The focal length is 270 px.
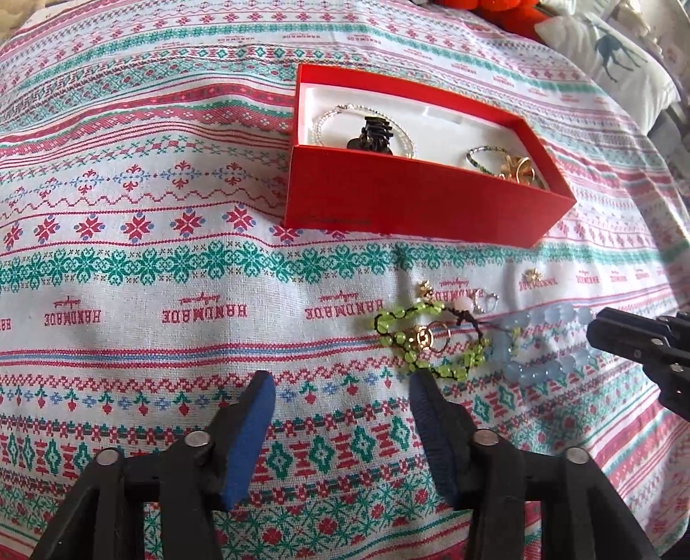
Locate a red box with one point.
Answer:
(413,206)

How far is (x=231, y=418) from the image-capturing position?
9.4cm

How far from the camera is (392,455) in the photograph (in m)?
0.126

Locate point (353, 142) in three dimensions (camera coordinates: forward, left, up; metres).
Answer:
(0.158, -0.005, 0.079)

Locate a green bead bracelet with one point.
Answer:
[410, 356]

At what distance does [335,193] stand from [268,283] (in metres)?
0.056

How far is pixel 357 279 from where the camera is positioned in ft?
0.551

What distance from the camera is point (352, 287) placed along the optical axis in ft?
0.546

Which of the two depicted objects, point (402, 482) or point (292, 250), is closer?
point (402, 482)

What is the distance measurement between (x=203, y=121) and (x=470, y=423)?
0.234 meters

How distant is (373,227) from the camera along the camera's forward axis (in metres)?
0.180

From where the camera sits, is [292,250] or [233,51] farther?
[233,51]

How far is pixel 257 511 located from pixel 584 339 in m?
0.239

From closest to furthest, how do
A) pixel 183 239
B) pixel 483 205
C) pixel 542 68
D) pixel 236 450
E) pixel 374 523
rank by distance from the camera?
pixel 236 450
pixel 374 523
pixel 183 239
pixel 483 205
pixel 542 68

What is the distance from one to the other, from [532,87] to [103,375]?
597 mm

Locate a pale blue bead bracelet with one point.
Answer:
[543, 344]

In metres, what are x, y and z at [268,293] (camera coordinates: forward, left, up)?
(0.149, 0.037, -0.002)

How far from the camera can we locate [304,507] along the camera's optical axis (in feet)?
0.350

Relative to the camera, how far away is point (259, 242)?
16.0cm

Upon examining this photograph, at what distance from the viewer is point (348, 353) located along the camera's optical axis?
0.150 meters
